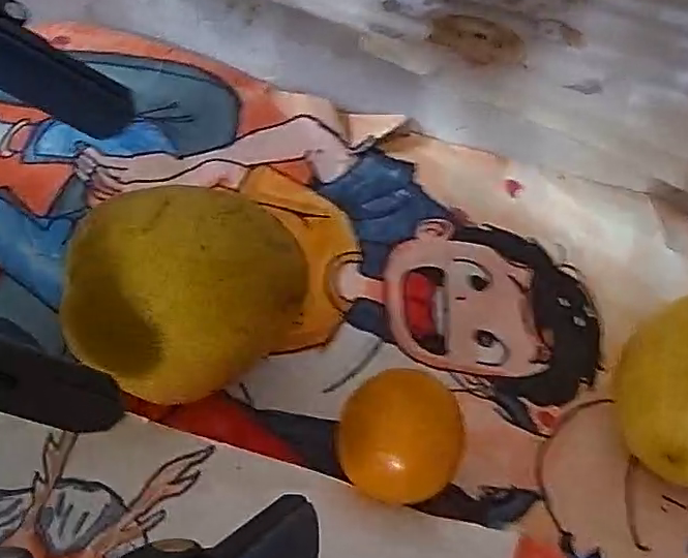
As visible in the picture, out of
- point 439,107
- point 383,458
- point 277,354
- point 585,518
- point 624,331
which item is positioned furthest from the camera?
point 439,107

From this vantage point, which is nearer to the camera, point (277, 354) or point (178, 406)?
point (178, 406)

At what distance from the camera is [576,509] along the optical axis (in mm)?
205

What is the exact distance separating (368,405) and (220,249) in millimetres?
53

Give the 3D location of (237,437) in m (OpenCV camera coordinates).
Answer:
(-0.029, 0.041, 0.200)

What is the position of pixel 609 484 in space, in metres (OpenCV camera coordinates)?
(0.077, 0.061, 0.213)

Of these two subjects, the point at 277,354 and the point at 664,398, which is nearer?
the point at 664,398

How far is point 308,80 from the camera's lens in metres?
0.300

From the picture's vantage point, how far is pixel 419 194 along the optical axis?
0.931 feet

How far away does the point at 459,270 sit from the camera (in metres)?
0.264

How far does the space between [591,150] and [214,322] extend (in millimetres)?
171

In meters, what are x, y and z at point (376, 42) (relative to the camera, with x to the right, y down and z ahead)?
(0.008, -0.077, 0.247)

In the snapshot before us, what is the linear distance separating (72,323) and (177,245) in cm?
3.3

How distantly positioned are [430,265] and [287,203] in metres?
0.054

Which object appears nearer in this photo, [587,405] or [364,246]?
[587,405]

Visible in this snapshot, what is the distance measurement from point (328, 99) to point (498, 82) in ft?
0.275

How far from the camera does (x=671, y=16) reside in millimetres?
191

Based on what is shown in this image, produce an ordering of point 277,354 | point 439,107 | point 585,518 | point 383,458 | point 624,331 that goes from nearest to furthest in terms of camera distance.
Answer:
point 383,458
point 585,518
point 277,354
point 624,331
point 439,107

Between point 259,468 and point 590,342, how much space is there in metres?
0.125

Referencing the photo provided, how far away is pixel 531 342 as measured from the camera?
0.248 metres

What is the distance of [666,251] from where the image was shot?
27.3 centimetres

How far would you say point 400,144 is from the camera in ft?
0.978

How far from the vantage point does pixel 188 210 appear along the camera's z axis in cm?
18.3
